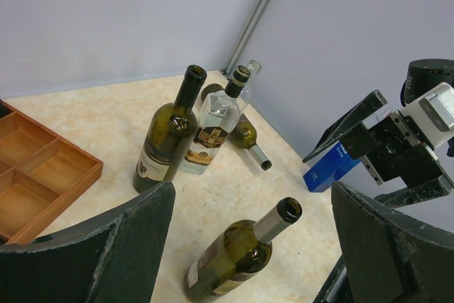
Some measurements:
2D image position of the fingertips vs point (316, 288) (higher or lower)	higher
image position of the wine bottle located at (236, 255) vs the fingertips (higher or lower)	lower
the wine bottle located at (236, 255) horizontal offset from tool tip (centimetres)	1.9 left
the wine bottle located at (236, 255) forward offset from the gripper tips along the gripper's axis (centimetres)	4.2
